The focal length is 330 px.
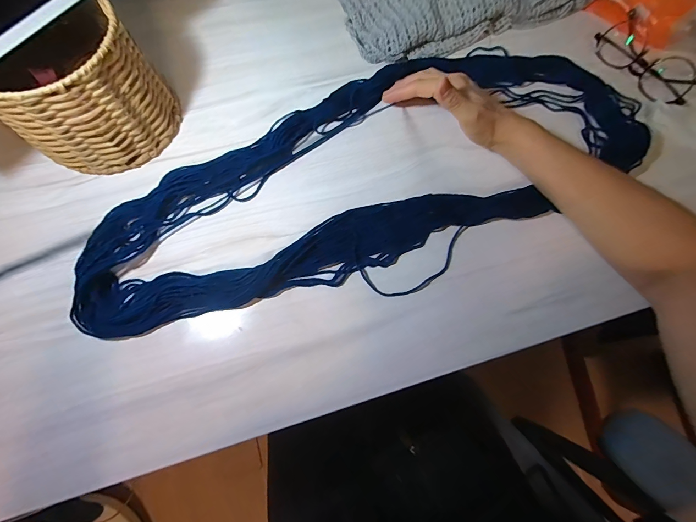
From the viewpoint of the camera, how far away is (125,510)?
88.5cm

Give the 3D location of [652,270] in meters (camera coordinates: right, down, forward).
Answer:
(0.281, 0.008, 0.303)

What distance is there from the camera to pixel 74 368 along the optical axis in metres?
0.30

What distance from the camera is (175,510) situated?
931 millimetres

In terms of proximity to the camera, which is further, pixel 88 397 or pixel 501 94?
pixel 501 94

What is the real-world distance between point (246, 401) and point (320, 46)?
42.2 centimetres

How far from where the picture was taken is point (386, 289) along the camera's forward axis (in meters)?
0.33

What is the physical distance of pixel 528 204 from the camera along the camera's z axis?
35.4 cm

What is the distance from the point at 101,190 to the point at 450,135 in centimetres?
38.7

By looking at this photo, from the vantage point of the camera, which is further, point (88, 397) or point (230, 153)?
point (230, 153)

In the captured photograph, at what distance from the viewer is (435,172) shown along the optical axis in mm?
373

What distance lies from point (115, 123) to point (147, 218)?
91mm

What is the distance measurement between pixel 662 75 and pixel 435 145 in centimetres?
31.6

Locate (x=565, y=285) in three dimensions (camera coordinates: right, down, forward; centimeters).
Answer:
(22.4, 2.5, 33.8)

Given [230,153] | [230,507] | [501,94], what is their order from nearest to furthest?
1. [230,153]
2. [501,94]
3. [230,507]

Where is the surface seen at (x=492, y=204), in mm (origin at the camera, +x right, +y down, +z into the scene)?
(155, -60, 352)

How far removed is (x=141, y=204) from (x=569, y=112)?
49.6 centimetres

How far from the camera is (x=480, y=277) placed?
340mm

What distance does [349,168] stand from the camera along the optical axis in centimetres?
36.8

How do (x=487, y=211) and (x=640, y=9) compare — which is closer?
(x=487, y=211)

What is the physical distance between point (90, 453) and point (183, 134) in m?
0.32

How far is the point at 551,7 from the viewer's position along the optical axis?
1.408 feet

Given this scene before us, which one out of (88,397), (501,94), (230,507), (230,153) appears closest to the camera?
(88,397)
